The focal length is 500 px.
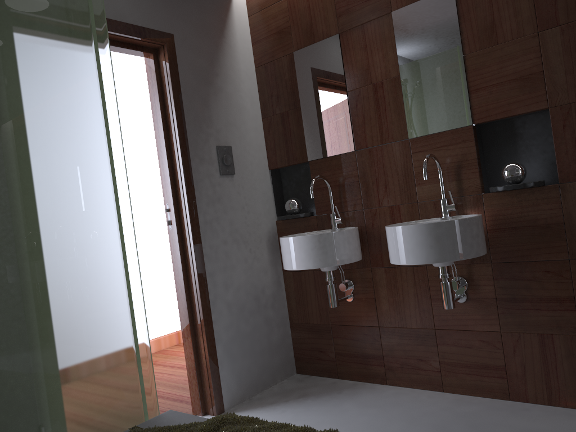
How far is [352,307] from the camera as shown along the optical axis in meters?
2.77

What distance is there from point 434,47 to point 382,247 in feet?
3.34

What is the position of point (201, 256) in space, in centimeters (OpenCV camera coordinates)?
(-45, 21, 260)

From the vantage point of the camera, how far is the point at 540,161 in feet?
7.26

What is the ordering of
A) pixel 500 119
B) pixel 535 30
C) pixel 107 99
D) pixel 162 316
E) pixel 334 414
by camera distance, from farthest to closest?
pixel 162 316
pixel 334 414
pixel 500 119
pixel 535 30
pixel 107 99

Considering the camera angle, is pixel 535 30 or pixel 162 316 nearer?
pixel 535 30

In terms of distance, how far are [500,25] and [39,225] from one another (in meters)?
1.99

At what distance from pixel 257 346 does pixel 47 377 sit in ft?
5.59

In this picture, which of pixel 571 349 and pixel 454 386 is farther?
pixel 454 386

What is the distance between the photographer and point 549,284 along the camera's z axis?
6.98 feet

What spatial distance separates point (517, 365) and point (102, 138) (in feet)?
6.48

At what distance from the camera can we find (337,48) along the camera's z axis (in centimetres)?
269

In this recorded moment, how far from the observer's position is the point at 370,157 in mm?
2625

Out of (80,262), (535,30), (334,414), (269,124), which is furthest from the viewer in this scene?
(269,124)

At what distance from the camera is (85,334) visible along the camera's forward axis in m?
1.32

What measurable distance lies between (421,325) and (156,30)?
79.1 inches

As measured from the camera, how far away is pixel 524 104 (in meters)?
2.13

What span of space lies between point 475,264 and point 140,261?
2777mm

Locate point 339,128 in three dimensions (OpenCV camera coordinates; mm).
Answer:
(281, -478, 2723)

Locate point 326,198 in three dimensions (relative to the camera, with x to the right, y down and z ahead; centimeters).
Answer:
(22, -10, 282)

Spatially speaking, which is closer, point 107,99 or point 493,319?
point 107,99

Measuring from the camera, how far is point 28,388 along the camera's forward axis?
3.94 feet

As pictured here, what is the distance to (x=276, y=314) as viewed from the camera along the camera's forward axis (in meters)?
3.00
